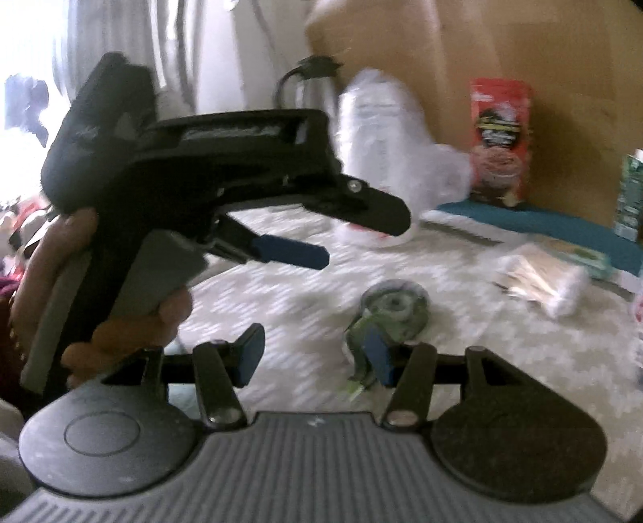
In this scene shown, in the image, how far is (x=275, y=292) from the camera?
0.238 metres

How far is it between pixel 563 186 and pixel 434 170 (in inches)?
11.41

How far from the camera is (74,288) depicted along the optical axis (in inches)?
4.19

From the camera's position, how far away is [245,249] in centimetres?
20.1

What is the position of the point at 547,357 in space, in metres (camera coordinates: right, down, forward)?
(0.137, 0.059, 0.129)

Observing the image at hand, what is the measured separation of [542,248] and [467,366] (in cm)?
22.3

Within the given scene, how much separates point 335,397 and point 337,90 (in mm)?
561

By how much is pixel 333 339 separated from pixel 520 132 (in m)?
0.359

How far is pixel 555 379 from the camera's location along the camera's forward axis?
0.114m

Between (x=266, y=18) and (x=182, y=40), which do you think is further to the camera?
(x=182, y=40)

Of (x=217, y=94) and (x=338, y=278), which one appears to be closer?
(x=338, y=278)

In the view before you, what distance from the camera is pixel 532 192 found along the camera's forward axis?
0.387m

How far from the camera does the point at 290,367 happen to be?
166 millimetres

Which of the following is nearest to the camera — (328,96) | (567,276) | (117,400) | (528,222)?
(117,400)

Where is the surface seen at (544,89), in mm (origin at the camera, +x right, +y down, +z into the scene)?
(360, -263, 304)

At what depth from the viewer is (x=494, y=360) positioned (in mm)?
73

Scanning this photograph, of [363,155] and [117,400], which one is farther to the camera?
[363,155]

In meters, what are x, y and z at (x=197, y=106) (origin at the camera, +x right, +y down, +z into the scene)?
(-0.406, -0.528, 0.893)

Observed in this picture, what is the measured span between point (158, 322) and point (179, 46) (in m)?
1.114

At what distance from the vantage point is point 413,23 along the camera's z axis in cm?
41.7

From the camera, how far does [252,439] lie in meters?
0.049

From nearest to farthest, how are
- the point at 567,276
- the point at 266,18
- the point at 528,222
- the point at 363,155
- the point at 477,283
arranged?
the point at 567,276 < the point at 477,283 < the point at 363,155 < the point at 528,222 < the point at 266,18

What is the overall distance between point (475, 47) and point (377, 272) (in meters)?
0.448
